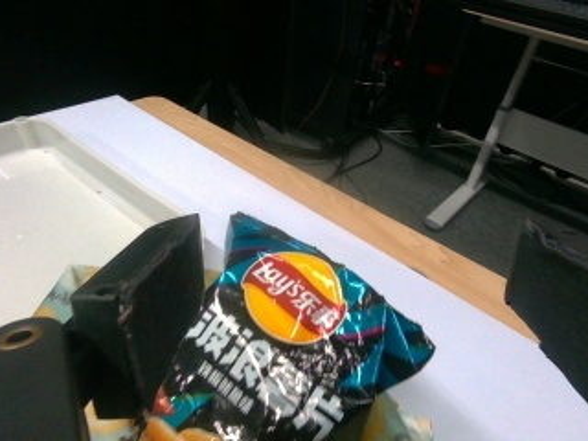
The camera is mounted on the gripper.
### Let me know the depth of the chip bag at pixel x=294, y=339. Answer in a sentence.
The camera is 21.3 cm from the chip bag at pixel x=294, y=339.

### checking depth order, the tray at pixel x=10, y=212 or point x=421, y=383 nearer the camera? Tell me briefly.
Point x=421, y=383, I think.

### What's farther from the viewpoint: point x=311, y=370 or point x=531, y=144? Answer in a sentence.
I'd go with point x=531, y=144.

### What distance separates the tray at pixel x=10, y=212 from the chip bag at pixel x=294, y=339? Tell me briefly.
Around 36.1 cm.

